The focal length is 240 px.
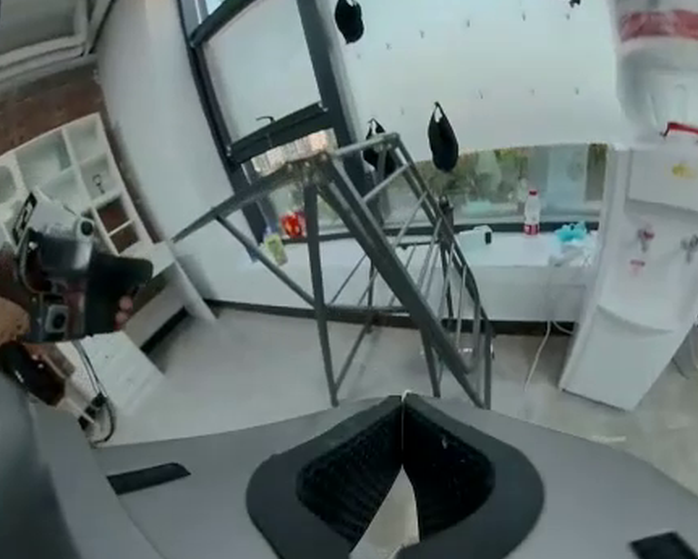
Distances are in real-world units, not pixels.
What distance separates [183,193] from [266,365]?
1.231 meters

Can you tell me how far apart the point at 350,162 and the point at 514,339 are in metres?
1.140

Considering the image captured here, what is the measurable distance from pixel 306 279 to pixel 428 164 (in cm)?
88.0

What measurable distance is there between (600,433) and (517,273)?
0.670 meters

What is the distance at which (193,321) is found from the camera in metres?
2.184

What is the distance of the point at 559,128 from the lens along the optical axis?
0.670 m

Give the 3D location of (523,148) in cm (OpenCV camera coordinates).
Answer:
(72.4, -58.1, 80.5)

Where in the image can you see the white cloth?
(389, 538)

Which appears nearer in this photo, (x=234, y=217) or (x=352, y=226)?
(x=352, y=226)

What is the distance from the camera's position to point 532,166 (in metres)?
0.829

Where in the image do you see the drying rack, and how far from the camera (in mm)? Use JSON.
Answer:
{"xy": [384, 263], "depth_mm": 465}

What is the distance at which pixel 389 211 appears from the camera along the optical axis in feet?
4.371

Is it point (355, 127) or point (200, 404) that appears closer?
point (355, 127)

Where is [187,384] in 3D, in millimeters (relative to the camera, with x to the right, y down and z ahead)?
(-1093, 676, 1476)

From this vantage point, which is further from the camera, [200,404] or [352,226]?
[200,404]

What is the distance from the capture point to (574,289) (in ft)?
2.275

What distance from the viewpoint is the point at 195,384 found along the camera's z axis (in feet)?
4.742

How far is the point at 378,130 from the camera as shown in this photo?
1.059 m

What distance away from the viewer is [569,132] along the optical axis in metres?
0.652
